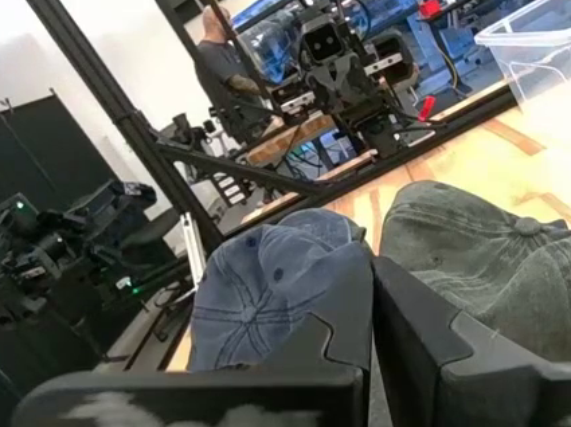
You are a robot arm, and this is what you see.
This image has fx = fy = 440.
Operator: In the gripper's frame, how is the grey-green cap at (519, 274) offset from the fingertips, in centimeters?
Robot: You'd move 9.7 cm right, 7.0 cm down and 12.8 cm forward.
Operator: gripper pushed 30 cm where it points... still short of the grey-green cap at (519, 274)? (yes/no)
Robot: No
